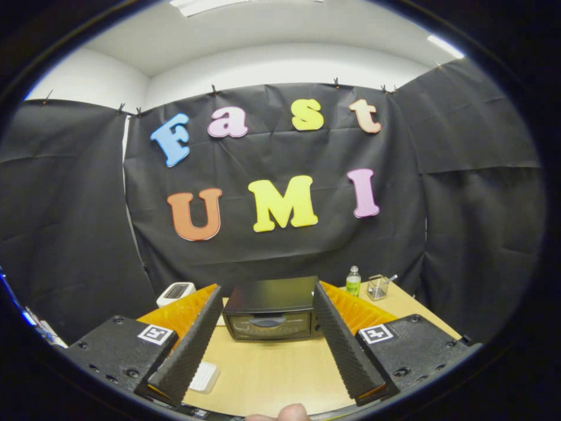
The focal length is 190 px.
nearer the camera, the spot at pixel x=314, y=141 or the bottle at x=353, y=281 - The bottle at x=353, y=281.
the spot at pixel x=333, y=321 z-depth - 9.0 cm.
depth at the spot at pixel x=374, y=120 - 98.9 cm.
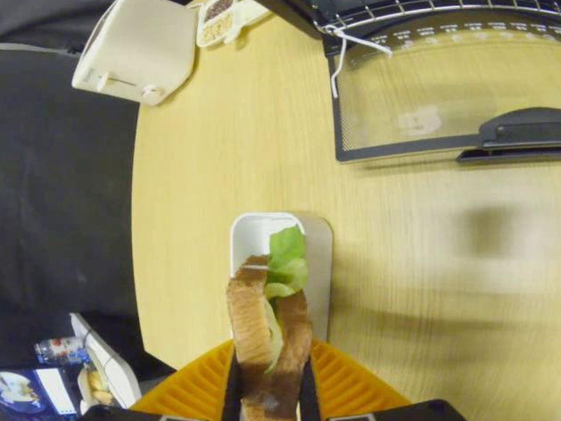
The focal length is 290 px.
nearer the camera, the spot at pixel x=467, y=308 or the spot at pixel x=100, y=59 - The spot at pixel x=467, y=308.
the orange ribbed plate at x=351, y=389 z-depth - 8.3 cm.
depth at the sandwich at x=270, y=349 - 10.7 cm.
